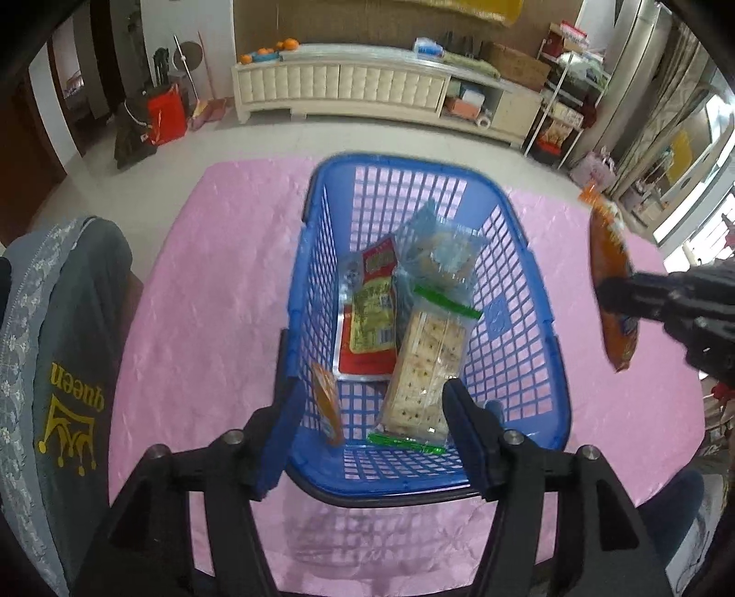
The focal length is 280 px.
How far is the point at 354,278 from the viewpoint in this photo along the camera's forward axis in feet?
0.987

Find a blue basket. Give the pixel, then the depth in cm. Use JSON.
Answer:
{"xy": [542, 321], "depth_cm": 17.1}

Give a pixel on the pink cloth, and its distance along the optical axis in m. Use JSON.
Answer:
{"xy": [206, 285], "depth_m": 0.287}

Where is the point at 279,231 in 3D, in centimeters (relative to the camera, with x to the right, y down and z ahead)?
(-11.8, -9.7, 33.4)

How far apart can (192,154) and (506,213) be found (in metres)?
1.533

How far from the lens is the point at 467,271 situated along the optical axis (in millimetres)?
229

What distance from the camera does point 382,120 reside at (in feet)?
4.311

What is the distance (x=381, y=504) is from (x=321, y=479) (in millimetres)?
31

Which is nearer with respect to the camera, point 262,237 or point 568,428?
point 568,428

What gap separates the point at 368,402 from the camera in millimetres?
253

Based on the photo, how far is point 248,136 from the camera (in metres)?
1.158

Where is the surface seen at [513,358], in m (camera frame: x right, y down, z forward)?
(0.111, 0.040, 0.200)

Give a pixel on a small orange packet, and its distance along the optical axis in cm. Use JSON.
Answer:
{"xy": [327, 399], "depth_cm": 17.9}

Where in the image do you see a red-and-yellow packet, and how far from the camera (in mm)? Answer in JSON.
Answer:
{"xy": [372, 316], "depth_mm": 270}

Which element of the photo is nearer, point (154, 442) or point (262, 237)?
point (154, 442)

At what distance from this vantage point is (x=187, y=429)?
0.213 metres

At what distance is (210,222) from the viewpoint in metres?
0.331

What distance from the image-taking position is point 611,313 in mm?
109

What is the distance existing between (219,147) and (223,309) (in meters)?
1.316

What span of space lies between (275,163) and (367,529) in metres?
0.505

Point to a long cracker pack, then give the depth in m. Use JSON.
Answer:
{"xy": [424, 367], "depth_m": 0.215}

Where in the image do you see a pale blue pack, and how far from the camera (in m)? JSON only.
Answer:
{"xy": [440, 253], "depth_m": 0.229}

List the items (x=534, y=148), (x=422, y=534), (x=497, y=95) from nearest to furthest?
1. (x=422, y=534)
2. (x=497, y=95)
3. (x=534, y=148)
